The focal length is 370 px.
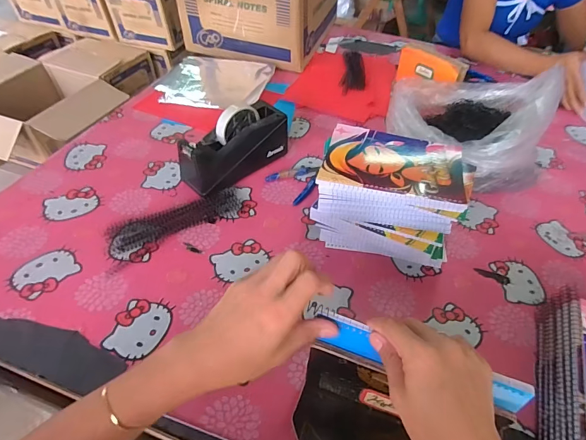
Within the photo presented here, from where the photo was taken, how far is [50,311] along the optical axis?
1.713 feet

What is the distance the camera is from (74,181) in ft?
2.332

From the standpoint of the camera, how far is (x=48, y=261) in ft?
1.908

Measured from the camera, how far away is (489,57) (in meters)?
1.016

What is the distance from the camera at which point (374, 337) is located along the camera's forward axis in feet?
1.088

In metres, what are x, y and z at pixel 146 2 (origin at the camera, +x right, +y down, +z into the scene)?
(-0.807, -1.203, 2.128)

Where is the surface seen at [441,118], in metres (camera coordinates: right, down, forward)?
(0.316, -0.215, 0.766)

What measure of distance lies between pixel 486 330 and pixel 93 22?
268.5 cm

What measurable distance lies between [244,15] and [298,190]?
55.5 cm

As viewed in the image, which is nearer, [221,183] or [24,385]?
[24,385]

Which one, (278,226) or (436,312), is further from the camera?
(278,226)

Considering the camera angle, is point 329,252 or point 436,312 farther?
point 329,252

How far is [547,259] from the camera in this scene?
59.2 centimetres

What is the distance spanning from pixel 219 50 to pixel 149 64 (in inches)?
55.14

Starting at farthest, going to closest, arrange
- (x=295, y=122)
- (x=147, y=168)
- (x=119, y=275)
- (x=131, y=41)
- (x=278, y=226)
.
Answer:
(x=131, y=41) → (x=295, y=122) → (x=147, y=168) → (x=278, y=226) → (x=119, y=275)

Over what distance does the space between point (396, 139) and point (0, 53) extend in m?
2.402

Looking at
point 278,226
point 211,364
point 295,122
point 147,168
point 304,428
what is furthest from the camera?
point 295,122

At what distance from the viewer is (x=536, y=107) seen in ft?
1.982

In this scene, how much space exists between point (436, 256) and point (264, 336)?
35.1cm

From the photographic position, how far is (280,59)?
3.307ft

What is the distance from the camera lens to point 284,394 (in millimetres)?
447

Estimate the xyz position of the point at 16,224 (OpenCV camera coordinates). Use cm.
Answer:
(-44.4, 0.8, 63.5)

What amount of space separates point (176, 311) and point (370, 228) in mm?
304
